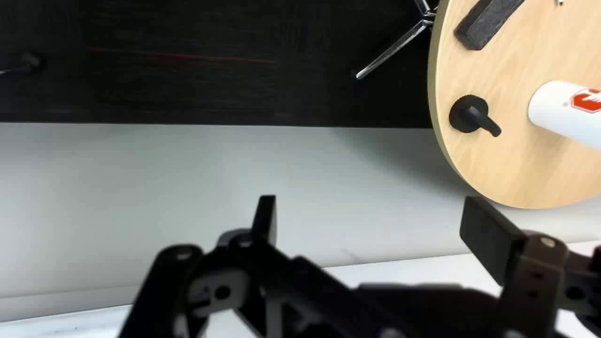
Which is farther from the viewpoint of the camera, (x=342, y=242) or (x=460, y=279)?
(x=342, y=242)

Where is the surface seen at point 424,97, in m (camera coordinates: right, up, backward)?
(0.515, 0.307, -1.466)

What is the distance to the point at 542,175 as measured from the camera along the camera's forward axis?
2.520 ft

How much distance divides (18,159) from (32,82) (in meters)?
0.429

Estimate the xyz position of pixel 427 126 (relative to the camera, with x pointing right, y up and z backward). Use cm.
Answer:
(54.5, 19.1, -151.6)

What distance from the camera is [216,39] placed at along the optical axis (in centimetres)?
120.3

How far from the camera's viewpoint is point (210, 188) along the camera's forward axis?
796mm

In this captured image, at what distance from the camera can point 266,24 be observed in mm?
1217

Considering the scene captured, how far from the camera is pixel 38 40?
1092 millimetres

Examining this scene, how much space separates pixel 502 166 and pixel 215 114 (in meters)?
0.973

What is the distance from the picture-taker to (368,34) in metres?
1.320

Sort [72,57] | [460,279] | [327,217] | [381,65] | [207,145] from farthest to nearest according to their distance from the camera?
[381,65] → [72,57] → [207,145] → [327,217] → [460,279]

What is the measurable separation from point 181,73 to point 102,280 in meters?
0.875

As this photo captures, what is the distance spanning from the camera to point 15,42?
1.079m

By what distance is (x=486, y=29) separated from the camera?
0.547 metres

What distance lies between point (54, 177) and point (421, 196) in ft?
2.840

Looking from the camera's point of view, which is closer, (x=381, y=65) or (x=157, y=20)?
(x=157, y=20)

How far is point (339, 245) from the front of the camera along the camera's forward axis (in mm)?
647

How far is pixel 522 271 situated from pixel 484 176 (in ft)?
2.338

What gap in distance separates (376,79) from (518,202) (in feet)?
2.539

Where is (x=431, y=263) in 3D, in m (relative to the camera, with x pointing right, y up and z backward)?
(0.226, -0.165, -0.608)

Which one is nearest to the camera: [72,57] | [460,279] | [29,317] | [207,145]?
[29,317]

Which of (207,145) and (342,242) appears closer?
(342,242)
